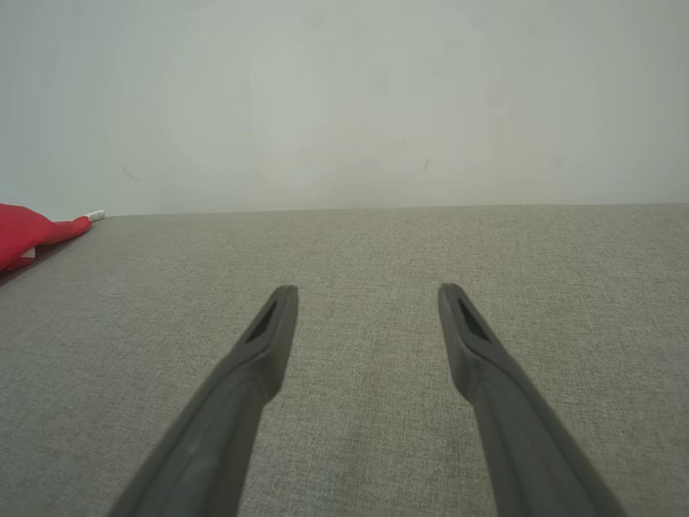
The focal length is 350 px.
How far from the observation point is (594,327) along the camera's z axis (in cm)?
18.6

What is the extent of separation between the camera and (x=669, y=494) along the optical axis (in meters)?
0.12

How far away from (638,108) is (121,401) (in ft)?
1.88

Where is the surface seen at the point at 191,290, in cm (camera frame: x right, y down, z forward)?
(-12.1, 2.6, 29.2)

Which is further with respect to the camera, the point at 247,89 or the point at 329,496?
the point at 247,89

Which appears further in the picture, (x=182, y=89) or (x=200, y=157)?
(x=200, y=157)

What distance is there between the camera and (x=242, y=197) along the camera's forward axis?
0.62 metres

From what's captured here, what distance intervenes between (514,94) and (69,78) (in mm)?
701

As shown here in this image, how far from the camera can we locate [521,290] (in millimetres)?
222

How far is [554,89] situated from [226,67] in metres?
0.44

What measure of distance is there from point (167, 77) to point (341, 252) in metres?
0.45

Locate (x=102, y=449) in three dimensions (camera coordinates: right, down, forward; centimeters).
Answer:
(-12.5, 9.9, 19.0)

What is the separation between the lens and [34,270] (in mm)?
394

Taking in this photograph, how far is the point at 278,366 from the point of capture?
88 mm

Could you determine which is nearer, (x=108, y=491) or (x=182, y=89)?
(x=108, y=491)

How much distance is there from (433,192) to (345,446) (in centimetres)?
42.2

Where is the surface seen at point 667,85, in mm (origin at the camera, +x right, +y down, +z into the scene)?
(375, -202, 358)

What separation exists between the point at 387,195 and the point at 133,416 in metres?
0.43

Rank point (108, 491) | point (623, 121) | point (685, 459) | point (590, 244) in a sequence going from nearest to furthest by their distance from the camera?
point (685, 459), point (108, 491), point (590, 244), point (623, 121)

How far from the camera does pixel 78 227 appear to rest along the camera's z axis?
0.47 metres

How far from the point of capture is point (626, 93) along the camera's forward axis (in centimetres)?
37.7

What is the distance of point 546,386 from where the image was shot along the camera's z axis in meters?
0.16

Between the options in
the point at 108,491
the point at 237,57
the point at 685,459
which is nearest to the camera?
the point at 685,459
